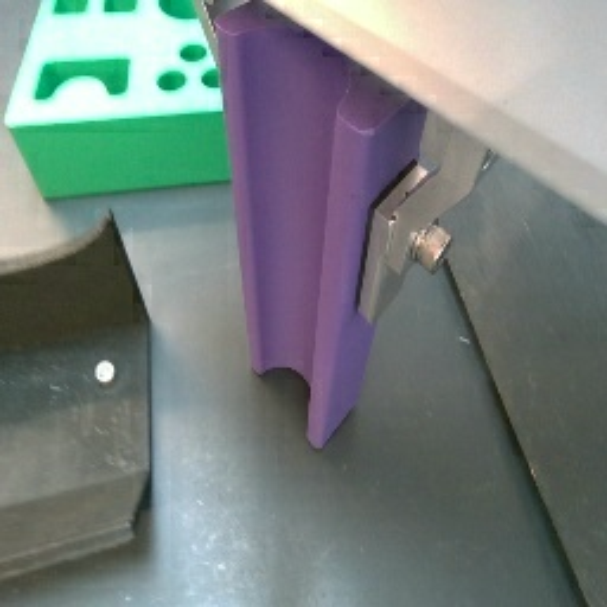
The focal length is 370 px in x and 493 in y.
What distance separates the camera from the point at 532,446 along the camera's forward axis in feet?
0.68

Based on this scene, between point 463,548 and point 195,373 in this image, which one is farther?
point 195,373

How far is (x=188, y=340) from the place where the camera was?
233 millimetres

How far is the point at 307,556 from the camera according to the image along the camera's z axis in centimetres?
18.5

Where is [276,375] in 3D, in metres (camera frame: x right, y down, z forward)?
(-0.012, 0.033, 0.227)

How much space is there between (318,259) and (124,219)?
0.18m

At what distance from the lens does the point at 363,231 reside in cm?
12.2

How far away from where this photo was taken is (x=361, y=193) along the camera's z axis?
109mm

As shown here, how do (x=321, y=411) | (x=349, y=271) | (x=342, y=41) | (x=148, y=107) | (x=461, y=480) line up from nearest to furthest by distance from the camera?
(x=342, y=41) → (x=349, y=271) → (x=321, y=411) → (x=461, y=480) → (x=148, y=107)

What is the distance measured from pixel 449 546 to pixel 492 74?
0.607ft

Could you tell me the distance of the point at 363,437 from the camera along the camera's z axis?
214 millimetres

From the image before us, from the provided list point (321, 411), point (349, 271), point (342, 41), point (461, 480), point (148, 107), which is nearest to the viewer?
point (342, 41)

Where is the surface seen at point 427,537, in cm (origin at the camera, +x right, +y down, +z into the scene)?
(6.9, 9.2, 19.3)

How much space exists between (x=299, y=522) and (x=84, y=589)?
0.10 metres

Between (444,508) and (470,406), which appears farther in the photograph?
(470,406)

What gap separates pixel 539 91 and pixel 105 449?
21.2 cm

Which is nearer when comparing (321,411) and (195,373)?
(321,411)

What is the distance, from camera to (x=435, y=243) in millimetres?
112

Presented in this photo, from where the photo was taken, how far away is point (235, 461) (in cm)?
20.3

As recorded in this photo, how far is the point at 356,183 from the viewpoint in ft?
0.35

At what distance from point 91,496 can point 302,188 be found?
0.488 ft

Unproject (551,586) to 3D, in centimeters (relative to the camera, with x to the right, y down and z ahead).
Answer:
(13.0, 10.8, 18.7)

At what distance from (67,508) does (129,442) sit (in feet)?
0.12
